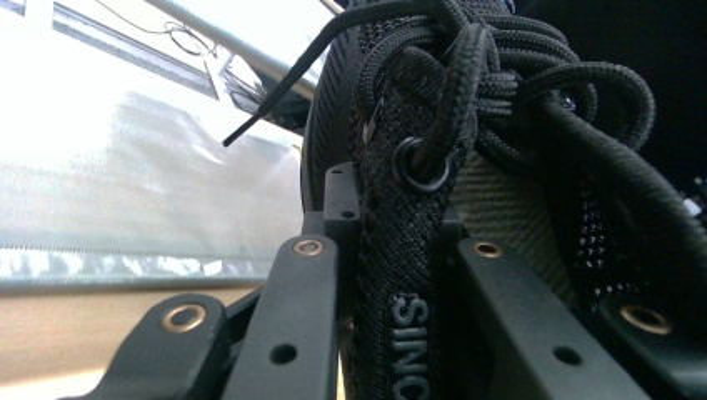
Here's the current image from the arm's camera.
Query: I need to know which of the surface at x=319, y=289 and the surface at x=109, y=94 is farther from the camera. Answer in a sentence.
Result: Looking at the surface at x=319, y=289 and the surface at x=109, y=94, the one further back is the surface at x=109, y=94.
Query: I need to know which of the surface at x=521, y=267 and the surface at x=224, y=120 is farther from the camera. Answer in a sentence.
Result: Looking at the surface at x=521, y=267 and the surface at x=224, y=120, the one further back is the surface at x=224, y=120.
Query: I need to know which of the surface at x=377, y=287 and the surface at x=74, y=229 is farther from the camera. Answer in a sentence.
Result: Looking at the surface at x=377, y=287 and the surface at x=74, y=229, the one further back is the surface at x=74, y=229.
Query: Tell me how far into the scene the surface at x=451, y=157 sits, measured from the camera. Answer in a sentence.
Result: The distance between the lens and the surface at x=451, y=157 is 78 mm.
